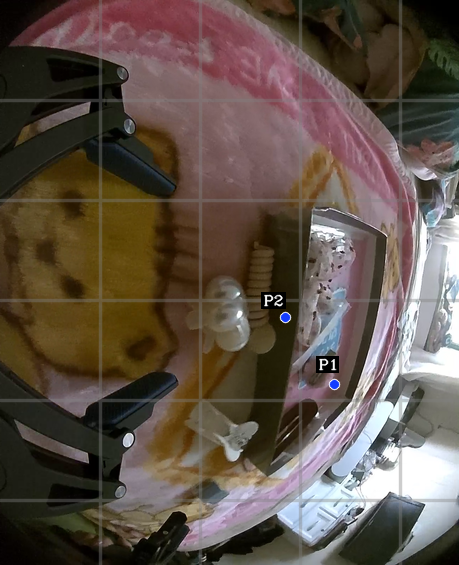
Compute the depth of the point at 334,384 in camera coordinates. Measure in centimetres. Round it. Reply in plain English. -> From where the picture was taken, the point at 334,384 is about 32 centimetres away.
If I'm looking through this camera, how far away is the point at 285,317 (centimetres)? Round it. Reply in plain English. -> The distance from the camera to the point at 285,317 is 15 centimetres.
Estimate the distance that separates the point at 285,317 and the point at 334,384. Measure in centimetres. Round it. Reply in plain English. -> Measured in 3D, the distance from the point at 285,317 to the point at 334,384 is 27 centimetres.
